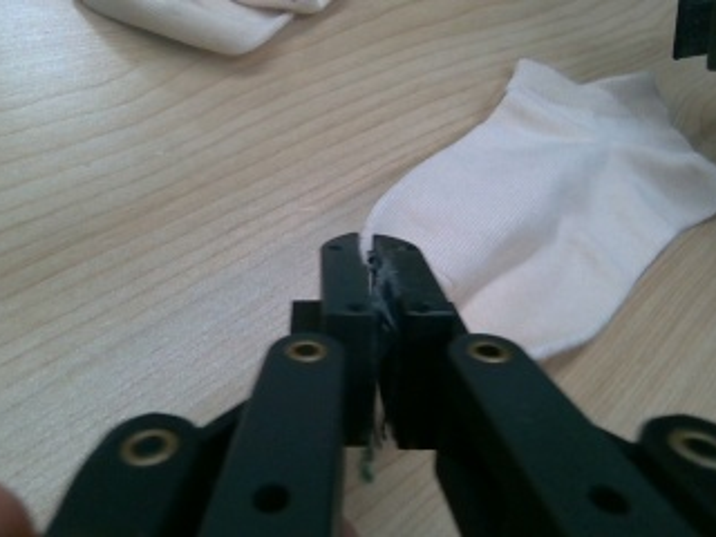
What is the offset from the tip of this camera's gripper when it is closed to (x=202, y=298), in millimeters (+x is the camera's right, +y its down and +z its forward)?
(-39, 0, 4)

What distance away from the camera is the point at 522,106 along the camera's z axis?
0.194m

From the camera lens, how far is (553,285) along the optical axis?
5.98 inches

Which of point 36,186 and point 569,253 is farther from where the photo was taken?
point 569,253

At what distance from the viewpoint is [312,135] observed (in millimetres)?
158

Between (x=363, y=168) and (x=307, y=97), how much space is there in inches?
1.35

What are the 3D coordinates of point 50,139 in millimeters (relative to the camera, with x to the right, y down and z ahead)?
(-84, -35, 126)

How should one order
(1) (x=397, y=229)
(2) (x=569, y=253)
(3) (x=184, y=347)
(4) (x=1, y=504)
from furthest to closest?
1. (2) (x=569, y=253)
2. (1) (x=397, y=229)
3. (3) (x=184, y=347)
4. (4) (x=1, y=504)

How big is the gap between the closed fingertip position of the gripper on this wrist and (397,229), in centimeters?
3.4

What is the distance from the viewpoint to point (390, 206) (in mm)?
145

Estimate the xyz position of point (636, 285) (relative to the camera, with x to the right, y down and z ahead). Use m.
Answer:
(0.093, 0.006, 0.170)

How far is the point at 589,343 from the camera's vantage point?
0.492 ft

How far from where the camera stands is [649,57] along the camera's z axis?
26.6 cm

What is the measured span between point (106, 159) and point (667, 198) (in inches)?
7.90

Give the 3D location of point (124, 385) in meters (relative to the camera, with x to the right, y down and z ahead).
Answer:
(-0.051, 0.026, 0.101)

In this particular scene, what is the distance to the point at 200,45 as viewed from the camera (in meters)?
0.158

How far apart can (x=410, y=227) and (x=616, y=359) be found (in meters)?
0.073

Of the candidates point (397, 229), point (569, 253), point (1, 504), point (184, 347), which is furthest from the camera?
point (569, 253)

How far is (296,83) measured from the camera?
6.63 inches

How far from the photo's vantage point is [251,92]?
6.27 inches

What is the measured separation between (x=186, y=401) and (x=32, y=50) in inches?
4.70

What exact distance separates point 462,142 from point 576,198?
4.4cm

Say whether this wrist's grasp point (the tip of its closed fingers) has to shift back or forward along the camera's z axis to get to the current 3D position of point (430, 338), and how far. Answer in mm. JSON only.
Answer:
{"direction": "back", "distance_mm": 41}

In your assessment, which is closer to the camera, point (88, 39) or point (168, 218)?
point (168, 218)

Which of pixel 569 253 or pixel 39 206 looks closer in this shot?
pixel 39 206

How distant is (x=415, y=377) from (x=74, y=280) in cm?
8.4

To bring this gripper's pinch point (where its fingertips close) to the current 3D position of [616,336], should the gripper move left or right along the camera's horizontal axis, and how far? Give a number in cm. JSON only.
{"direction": "right", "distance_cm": 7.9}
